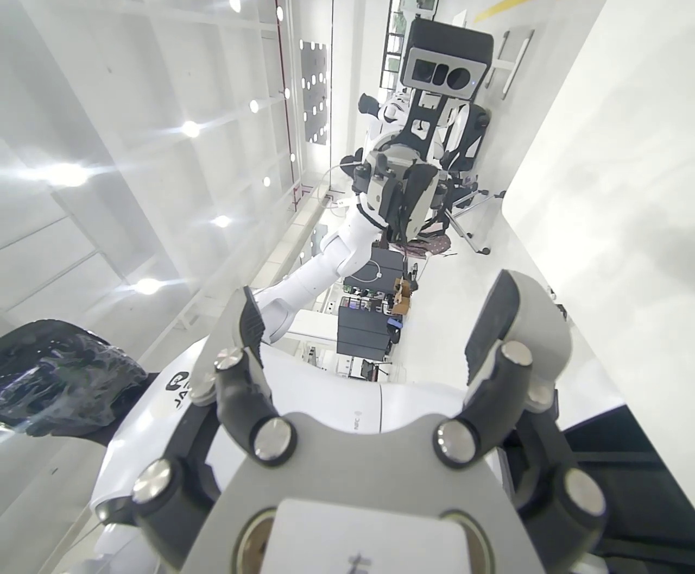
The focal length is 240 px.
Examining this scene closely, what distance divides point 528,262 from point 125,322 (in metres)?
5.781

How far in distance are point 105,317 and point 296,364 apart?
5305 mm

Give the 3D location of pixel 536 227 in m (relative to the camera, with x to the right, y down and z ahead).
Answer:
(0.342, -0.083, 0.491)

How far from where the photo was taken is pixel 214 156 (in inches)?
191.74

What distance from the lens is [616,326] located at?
30.5cm

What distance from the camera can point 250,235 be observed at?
599.8 centimetres

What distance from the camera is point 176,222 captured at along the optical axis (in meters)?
4.465

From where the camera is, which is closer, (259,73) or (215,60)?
(215,60)

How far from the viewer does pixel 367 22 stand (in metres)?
5.362

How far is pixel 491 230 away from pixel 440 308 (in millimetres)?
1260

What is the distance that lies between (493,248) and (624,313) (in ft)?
5.967

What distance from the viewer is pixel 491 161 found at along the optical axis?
2.316 metres

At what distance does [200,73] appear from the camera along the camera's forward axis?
4.341 meters

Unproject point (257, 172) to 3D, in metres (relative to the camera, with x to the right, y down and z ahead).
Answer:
(-2.738, -2.356, 5.930)

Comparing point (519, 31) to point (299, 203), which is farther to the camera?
point (299, 203)

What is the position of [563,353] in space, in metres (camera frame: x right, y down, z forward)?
(0.056, 0.024, 0.070)

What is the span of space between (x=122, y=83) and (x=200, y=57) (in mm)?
1478

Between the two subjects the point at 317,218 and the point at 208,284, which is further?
the point at 317,218

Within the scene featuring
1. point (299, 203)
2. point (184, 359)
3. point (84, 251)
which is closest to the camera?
point (184, 359)

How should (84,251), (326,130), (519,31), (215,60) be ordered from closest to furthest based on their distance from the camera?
(519,31) → (84,251) → (215,60) → (326,130)

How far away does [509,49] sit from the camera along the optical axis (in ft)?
7.574

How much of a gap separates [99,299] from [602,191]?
5.755 m

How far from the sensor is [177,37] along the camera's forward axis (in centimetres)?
393.0
